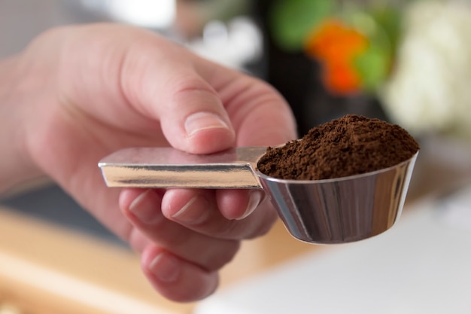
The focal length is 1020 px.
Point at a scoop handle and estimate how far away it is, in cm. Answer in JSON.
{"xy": [182, 168], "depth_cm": 34.0}
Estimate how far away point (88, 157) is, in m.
0.48
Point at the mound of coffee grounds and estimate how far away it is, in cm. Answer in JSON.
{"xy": [340, 150], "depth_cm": 31.6}
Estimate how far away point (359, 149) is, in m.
0.31
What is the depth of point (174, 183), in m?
0.34
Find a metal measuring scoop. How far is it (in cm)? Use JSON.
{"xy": [288, 196], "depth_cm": 31.4}
